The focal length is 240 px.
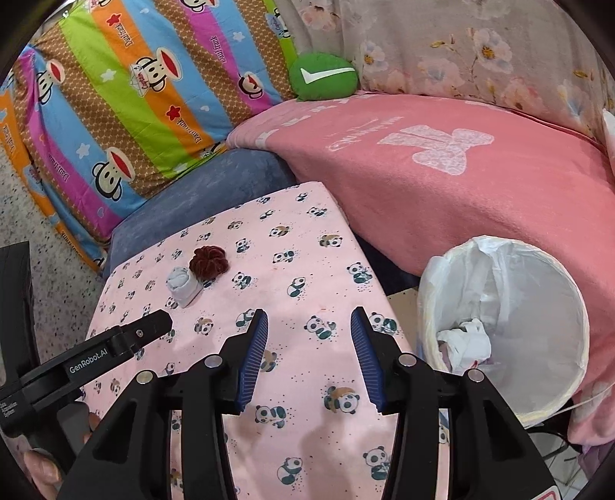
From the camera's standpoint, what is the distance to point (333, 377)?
0.22 m

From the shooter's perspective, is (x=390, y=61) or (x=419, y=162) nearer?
(x=419, y=162)

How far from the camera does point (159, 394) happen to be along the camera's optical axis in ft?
0.20

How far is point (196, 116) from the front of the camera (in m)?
0.79

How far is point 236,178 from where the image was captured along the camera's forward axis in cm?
72.1

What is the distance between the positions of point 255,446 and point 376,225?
1.542 feet

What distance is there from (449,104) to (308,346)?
87.8 centimetres

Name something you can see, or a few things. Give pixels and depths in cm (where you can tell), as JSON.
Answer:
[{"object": "cloth", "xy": [183, 287], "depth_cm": 31.8}, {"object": "white liner", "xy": [538, 307]}]

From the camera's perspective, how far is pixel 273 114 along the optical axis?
3.073 ft

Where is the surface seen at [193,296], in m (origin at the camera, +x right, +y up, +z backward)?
(-0.181, -0.058, -0.341)

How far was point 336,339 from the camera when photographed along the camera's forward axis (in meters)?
0.25

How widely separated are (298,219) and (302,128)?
1.422 ft

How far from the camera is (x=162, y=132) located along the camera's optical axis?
0.73 m

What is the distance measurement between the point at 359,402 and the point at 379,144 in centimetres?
47.1

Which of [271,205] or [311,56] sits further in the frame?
[311,56]

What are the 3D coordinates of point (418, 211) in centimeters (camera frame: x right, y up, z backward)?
(19.3, 8.4, -38.5)

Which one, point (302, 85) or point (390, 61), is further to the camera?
point (302, 85)

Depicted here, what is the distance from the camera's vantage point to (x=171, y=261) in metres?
0.45
